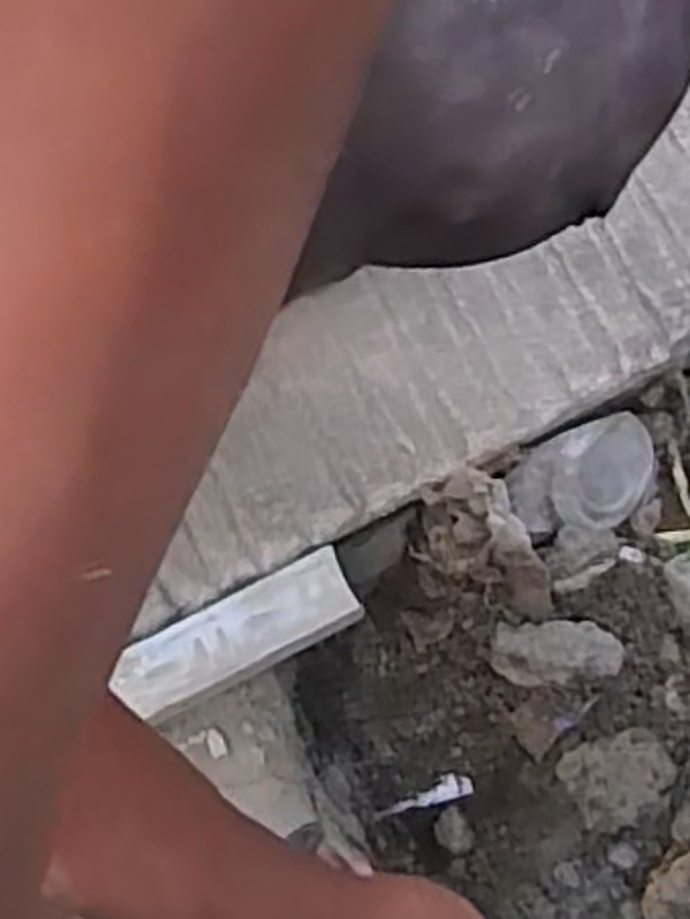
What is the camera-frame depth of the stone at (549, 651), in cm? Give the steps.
Opposite edges: (489, 657), (624, 649)
True size across the view ~ 6.1 cm
Size in the image = sqrt((624 - 489)**2 + (657 - 649)**2) = 135 px
Focal length ~ 1150 px
Depth = focal length * true size / size in the image = 1150 * 6.1 / 135 = 52.0 cm
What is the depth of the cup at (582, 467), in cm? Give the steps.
Opposite edges: (507, 477), (657, 477)
True size across the view ~ 6.8 cm
Size in the image = 657 - 507 = 150 px
Depth = focal length * true size / size in the image = 1150 * 6.8 / 150 = 52.1 cm
